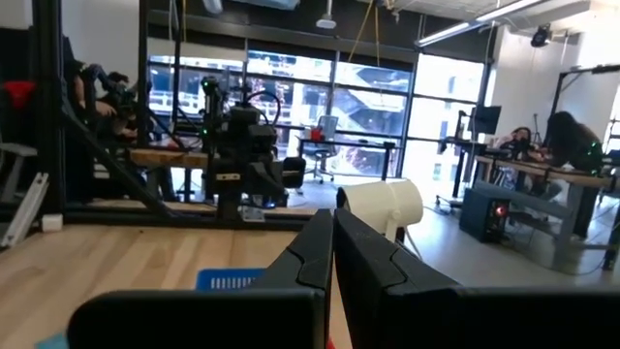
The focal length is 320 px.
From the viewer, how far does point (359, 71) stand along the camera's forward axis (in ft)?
14.42

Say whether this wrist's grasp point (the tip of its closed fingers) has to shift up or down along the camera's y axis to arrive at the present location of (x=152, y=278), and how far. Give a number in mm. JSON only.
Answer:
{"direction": "down", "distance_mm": 150}

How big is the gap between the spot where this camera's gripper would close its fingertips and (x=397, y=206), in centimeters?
52.2

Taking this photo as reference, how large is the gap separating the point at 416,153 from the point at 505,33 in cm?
204.4

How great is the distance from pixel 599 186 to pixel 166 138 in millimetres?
3359

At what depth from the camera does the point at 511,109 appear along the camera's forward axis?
411.1 cm

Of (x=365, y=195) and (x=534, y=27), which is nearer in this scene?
(x=365, y=195)

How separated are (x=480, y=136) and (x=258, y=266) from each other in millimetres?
3759

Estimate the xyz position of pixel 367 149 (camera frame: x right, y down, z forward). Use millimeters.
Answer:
(847, -310, 4496)

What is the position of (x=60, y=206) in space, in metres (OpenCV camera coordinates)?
(-0.512, 0.073, 0.648)

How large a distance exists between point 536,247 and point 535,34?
2.85 m

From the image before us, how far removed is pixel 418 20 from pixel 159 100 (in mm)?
3539

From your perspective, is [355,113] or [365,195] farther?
[355,113]

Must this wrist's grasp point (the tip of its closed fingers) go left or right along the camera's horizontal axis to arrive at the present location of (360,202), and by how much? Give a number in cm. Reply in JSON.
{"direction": "right", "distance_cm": 8.9}

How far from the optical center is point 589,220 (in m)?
2.78

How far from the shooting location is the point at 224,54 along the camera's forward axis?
4.00m

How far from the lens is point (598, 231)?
2.90 m

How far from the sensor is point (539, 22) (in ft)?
13.12

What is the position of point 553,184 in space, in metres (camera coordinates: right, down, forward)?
(2.328, 0.124, 2.963)

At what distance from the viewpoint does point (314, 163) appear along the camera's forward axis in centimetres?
442.8

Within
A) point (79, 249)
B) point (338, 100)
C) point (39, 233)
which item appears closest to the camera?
point (79, 249)

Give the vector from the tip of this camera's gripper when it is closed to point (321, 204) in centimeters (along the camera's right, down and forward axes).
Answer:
(12.6, 31.7, 317.5)

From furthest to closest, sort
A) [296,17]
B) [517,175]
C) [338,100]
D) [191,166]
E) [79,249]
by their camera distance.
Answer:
[338,100]
[296,17]
[517,175]
[191,166]
[79,249]

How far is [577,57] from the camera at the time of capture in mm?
3602

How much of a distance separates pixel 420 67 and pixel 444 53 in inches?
15.20

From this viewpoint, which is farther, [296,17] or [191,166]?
[296,17]

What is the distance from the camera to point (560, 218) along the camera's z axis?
108.12 inches
